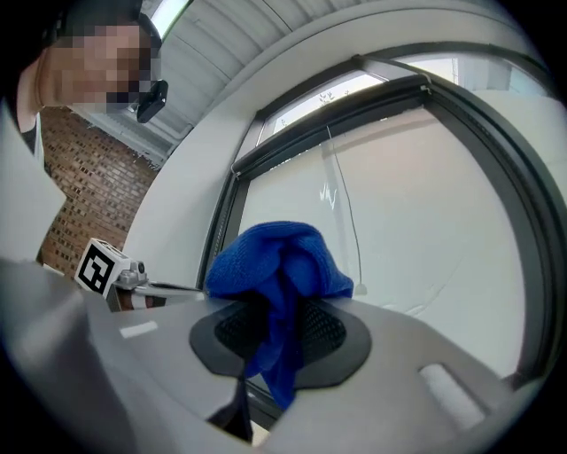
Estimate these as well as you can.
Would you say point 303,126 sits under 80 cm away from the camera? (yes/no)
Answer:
yes
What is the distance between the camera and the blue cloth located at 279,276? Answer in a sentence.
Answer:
Its depth is about 8.8 cm.
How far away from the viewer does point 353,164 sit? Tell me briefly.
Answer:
Around 33.2 cm.
